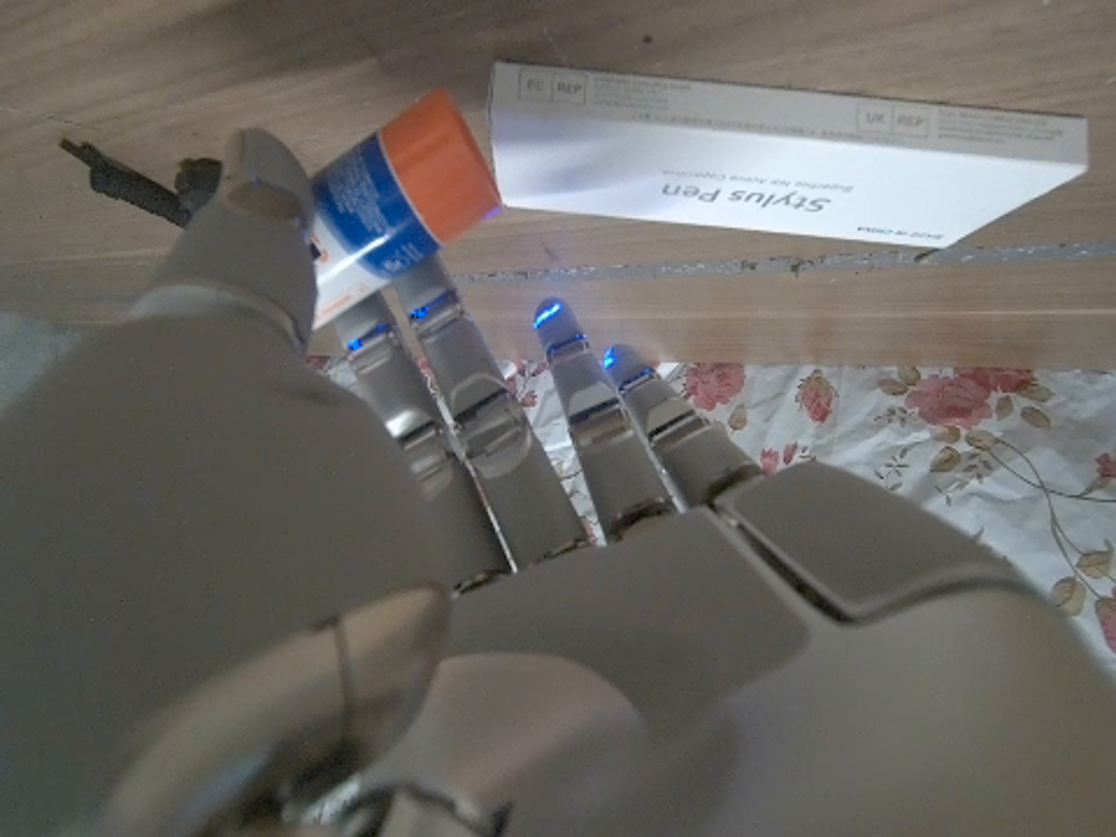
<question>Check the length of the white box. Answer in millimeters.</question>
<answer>185 mm</answer>
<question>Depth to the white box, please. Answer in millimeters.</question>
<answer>173 mm</answer>
